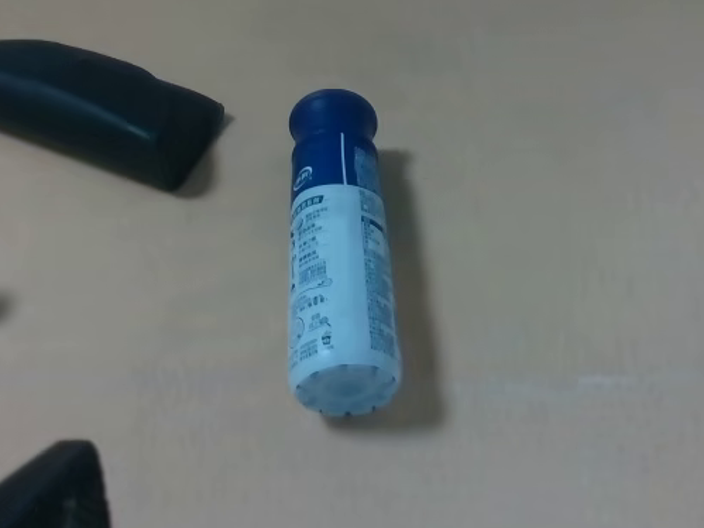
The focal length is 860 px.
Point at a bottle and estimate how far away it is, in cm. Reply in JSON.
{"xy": [342, 271], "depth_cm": 38.7}
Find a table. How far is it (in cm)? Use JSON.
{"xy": [622, 120], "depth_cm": 54.6}
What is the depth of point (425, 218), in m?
0.496
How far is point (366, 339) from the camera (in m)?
0.368
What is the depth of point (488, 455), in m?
0.398
